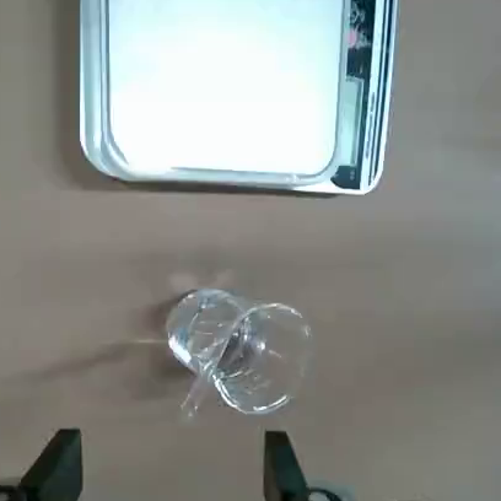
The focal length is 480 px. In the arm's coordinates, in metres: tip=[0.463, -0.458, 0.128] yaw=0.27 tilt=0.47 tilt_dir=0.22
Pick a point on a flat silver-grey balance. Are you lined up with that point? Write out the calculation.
Flat silver-grey balance: at (221, 86)
Where the gripper would land: (84, 353)
Offset right in the picture ≈ 0.069 m
Offset up in the picture ≈ 0.143 m
Picture right, in the arm's axes = (cos(yaw), sin(yaw)) = (cos(0.27), sin(0.27)) = (0.964, 0.267)
Picture up, in the arm's axes = (-sin(yaw), cos(yaw)) = (-0.267, 0.964)
Move = offset right · picture right + offset up · picture up = 0.069 · (0.964, 0.267) + 0.143 · (-0.267, 0.964) = (0.028, 0.156) m
New position = tip + move = (0.463, -0.458) + (0.028, 0.156) = (0.491, -0.302) m
Distance to move = √(0.028² + 0.156²) = 0.158 m
Lined up (within 0.02 m)? 0.158 ≥ 0.02, so no
